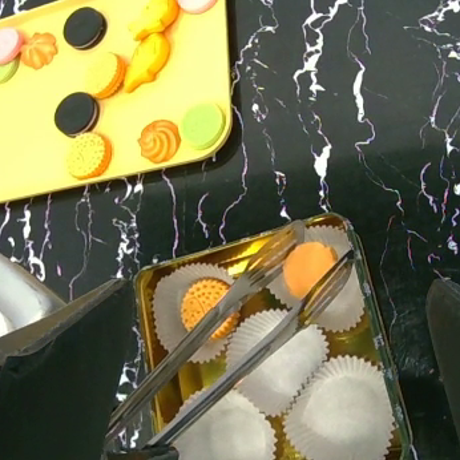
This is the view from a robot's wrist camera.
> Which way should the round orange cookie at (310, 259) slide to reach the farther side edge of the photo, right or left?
left
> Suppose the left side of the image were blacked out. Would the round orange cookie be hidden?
no
